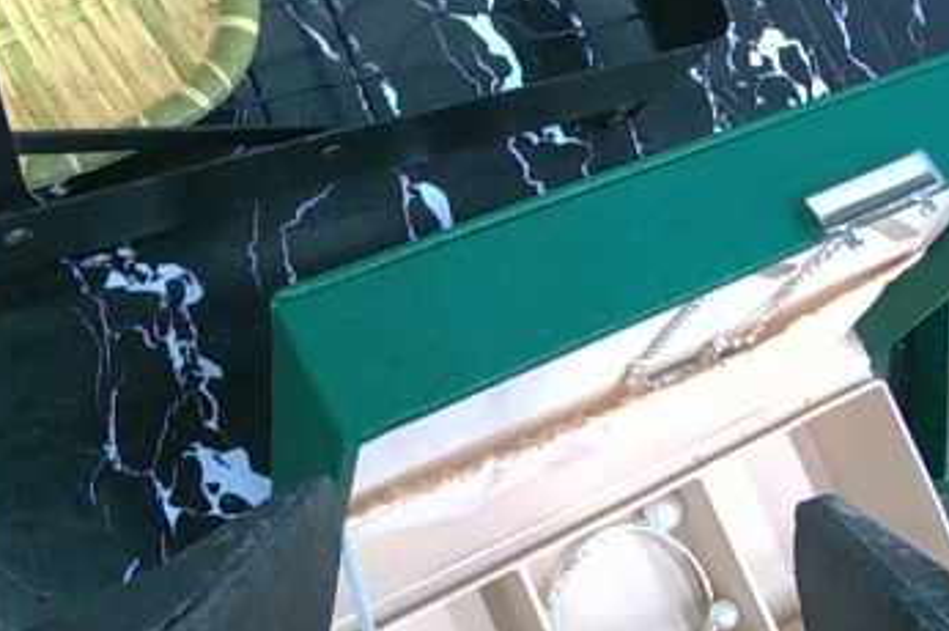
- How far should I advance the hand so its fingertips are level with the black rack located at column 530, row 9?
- Around 12.8 in.
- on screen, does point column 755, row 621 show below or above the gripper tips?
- Below.
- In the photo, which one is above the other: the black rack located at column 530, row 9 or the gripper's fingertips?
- The black rack located at column 530, row 9.
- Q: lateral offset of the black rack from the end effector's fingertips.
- Left by 0.9 in.
